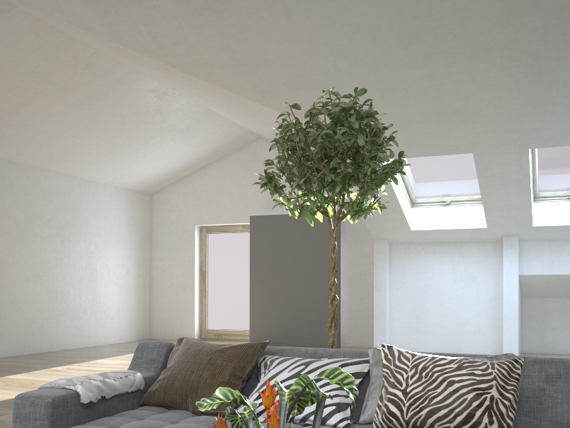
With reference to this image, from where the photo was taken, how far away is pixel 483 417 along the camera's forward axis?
2.13 meters

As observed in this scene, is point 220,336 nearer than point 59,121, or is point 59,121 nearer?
point 59,121

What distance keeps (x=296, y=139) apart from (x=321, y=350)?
3.51 ft

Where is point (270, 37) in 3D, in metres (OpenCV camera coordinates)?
(-0.13, -1.60, 5.97)

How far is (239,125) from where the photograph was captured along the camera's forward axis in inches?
421

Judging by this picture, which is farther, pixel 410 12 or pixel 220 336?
pixel 220 336

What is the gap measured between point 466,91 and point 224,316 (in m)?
6.87

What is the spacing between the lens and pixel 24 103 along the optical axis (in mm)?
7977

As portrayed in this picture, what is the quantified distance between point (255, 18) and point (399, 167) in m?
3.12

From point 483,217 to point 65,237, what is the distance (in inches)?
251

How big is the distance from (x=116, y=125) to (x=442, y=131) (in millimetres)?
4794

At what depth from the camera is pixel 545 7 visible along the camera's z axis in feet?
17.0

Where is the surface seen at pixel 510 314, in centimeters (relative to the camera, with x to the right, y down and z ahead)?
(312, 138, 851)

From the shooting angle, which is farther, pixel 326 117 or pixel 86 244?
pixel 86 244

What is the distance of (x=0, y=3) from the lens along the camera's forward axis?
6321 mm

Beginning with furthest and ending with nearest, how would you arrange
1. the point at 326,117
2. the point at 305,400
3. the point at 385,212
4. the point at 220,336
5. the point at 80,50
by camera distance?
the point at 220,336, the point at 385,212, the point at 80,50, the point at 326,117, the point at 305,400

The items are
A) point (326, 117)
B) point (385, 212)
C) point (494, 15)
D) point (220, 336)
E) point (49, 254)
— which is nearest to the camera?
point (494, 15)

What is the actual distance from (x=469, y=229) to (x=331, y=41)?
3.94 m

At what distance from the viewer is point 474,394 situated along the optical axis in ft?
7.18

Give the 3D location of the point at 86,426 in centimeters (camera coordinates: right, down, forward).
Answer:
(-80, 85, 247)

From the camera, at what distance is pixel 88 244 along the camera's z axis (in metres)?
10.6

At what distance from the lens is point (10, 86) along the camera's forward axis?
757 cm

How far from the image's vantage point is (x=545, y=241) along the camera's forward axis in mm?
8610
